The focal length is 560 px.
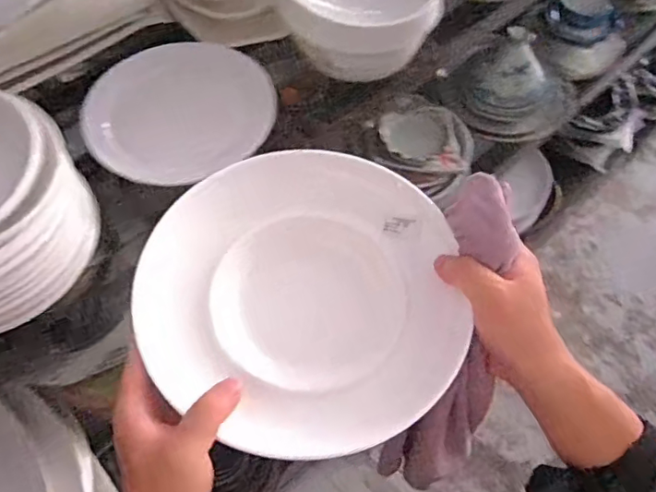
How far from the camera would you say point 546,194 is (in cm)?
149.3

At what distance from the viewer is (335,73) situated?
31.78 inches

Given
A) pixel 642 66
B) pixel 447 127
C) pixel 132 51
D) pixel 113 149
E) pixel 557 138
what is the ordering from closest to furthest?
pixel 113 149 → pixel 132 51 → pixel 447 127 → pixel 557 138 → pixel 642 66

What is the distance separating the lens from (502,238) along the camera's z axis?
40.6 centimetres

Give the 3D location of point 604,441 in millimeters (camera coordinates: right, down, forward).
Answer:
(200, 141, 381)

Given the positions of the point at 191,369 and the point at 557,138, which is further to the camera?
the point at 557,138

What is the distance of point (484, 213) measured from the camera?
40.8 centimetres

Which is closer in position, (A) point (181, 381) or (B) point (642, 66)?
(A) point (181, 381)

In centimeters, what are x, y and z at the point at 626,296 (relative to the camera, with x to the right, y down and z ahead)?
(96.8, 16.4, 172.2)

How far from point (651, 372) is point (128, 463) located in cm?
166.3

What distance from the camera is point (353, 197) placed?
1.580ft

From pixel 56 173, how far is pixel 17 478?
498 mm

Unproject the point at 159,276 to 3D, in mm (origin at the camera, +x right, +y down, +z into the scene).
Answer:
(-124, 23, 422)

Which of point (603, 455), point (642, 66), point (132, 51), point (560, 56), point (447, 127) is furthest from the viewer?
point (642, 66)

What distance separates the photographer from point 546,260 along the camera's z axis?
1.716 metres

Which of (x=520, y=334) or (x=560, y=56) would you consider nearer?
(x=520, y=334)

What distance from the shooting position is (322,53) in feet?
2.594

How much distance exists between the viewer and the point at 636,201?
6.231 ft

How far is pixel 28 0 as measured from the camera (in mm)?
834

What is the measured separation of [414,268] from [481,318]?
0.074m

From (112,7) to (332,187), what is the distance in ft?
1.937

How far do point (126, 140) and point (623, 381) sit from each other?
1514mm
